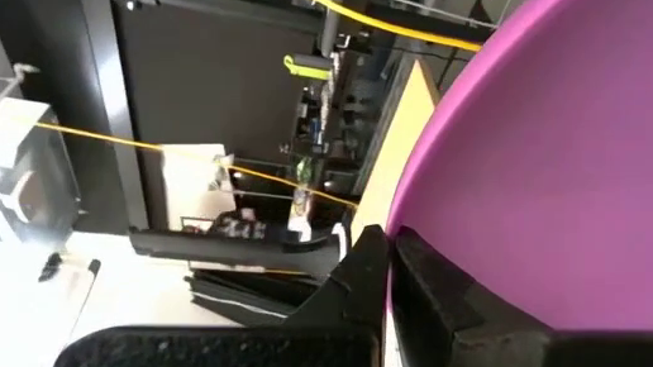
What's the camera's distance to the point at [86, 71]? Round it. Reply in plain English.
The point at [86, 71] sits about 3.1 m away.

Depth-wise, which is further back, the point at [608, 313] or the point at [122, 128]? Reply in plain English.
Farther: the point at [122, 128]

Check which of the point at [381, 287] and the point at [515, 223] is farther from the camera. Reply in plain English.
Farther: the point at [515, 223]

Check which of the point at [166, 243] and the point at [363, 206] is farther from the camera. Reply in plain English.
I'd go with the point at [166, 243].

